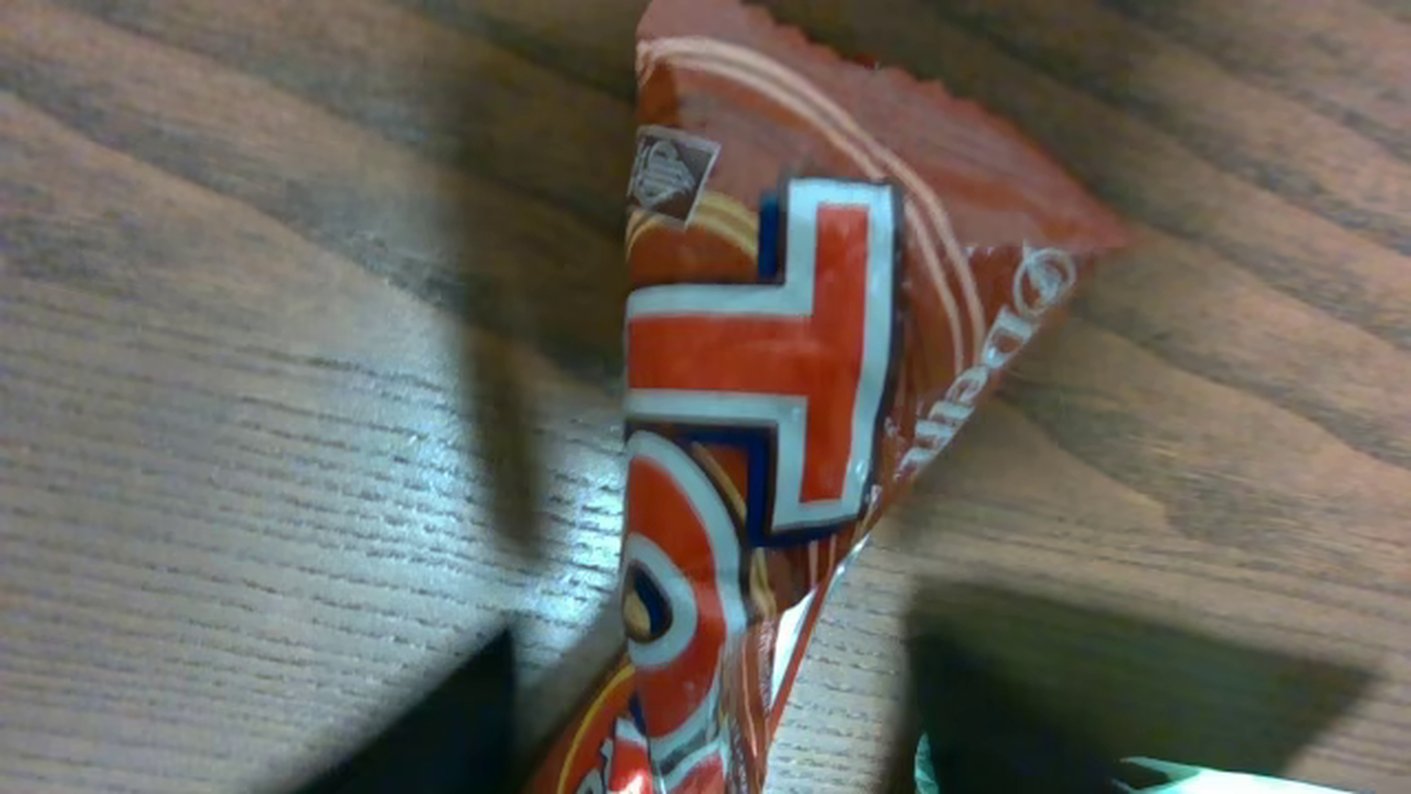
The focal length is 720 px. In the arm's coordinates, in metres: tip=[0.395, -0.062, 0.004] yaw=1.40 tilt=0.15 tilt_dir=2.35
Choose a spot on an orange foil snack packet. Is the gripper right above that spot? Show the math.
Orange foil snack packet: pixel (865, 241)
Where the gripper would land: (703, 651)
Error right in the image ≈ 0.016 m
Error up in the image ≈ 0.055 m
Image right, in the arm's axes = (cos(yaw), sin(yaw)) = (cos(1.40), sin(1.40)) = (0.170, 0.985)
Image up, in the arm's axes = (-sin(yaw), cos(yaw)) = (-0.985, 0.170)
Move = error right × image right + error up × image up = 0.016 × (0.170, 0.985) + 0.055 × (-0.985, 0.170) = (-0.051, 0.025) m
New position = tip + move = (0.395, -0.062) + (-0.051, 0.025) = (0.344, -0.037) m
Length of the move = √((-0.051)² + 0.025²) = 0.057 m
Lined up (within 0.02 m)? 0.057 ≥ 0.02, so no
